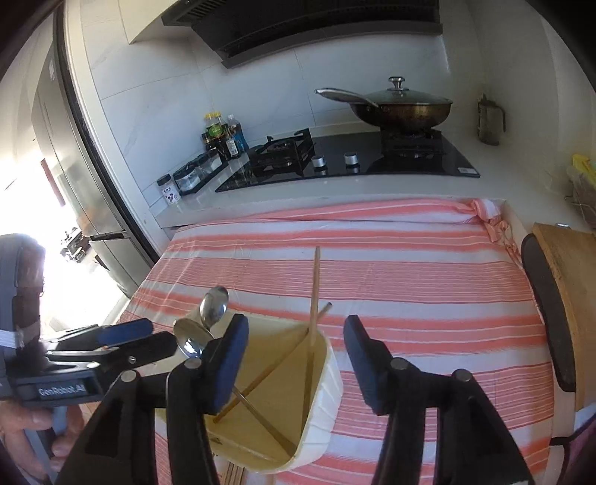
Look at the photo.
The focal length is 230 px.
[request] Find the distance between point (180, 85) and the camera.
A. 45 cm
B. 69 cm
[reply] B
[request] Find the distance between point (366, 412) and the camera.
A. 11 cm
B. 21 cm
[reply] B
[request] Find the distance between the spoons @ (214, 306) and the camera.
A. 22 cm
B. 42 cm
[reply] A
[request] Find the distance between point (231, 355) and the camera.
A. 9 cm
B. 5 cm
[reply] A
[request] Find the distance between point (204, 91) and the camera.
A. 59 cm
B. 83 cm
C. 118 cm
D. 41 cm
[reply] B
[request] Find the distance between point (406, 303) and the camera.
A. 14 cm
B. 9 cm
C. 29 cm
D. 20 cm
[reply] C
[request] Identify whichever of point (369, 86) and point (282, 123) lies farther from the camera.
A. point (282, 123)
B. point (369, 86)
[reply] A
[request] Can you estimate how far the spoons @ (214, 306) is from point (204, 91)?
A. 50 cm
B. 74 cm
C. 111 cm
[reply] C
